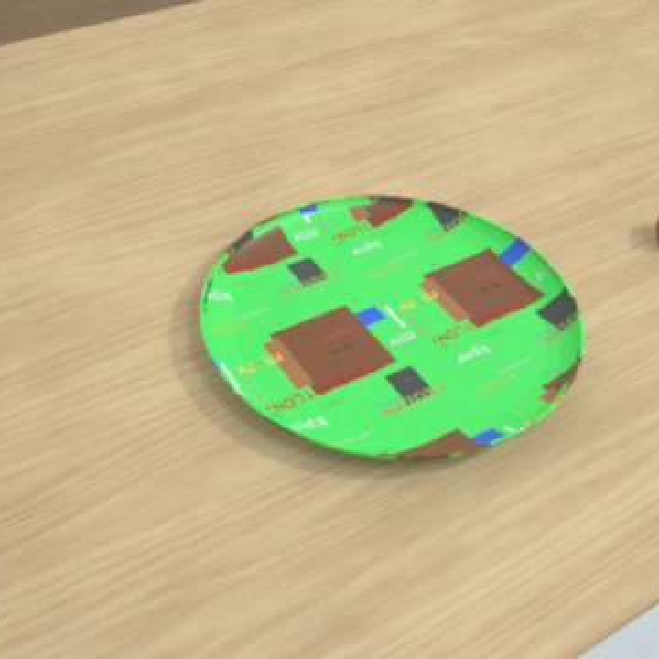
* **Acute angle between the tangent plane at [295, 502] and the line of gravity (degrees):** 90
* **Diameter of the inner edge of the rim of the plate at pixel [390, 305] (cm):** 15
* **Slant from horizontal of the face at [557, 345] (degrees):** 22
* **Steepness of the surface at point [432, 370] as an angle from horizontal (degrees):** 0
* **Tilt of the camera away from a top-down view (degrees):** 46
